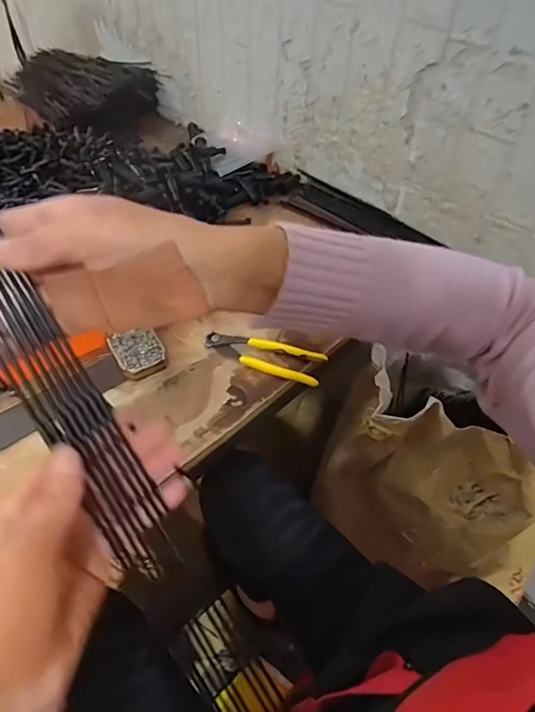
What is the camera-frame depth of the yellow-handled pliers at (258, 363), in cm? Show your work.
Edge pixels: (206, 347), (317, 379)
Real size across the line of sight ≈ 15.7 cm
Apparent size = √((317 - 206)² + (379 - 347)²) = 116 px
Focal length ≈ 450 px
Distance from the camera = focal length · real size / apparent size = 450 · 15.7 / 116 = 60.9 cm
